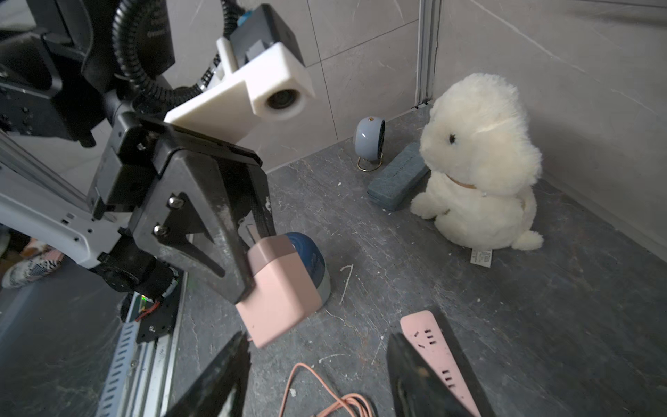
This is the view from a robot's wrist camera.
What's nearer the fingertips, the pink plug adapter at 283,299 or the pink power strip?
The pink plug adapter.

